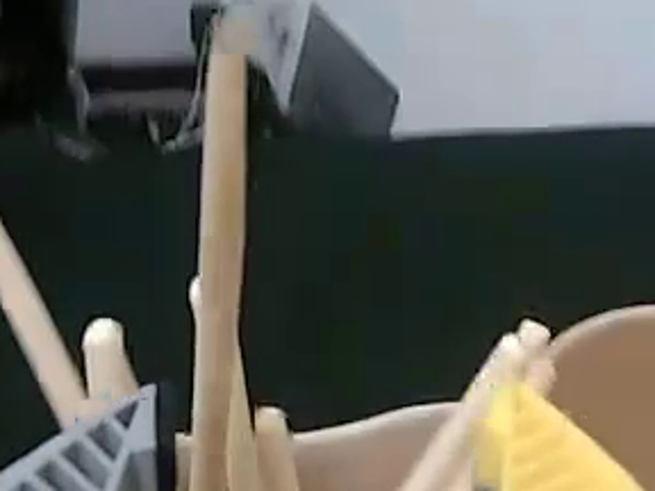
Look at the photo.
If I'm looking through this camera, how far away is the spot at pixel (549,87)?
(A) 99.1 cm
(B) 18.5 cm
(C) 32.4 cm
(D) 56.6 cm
(A) 99.1 cm
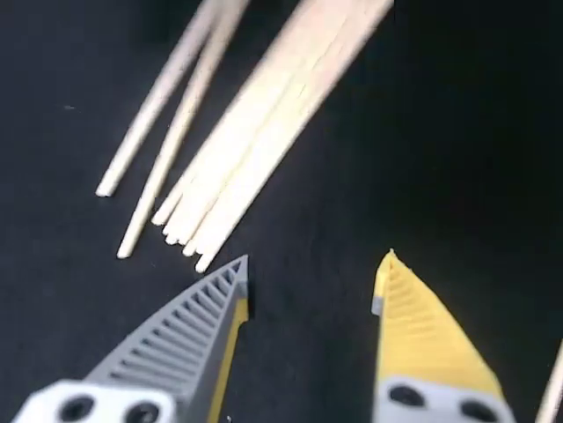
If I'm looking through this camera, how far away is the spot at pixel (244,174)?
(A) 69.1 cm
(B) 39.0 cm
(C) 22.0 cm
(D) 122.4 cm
(C) 22.0 cm
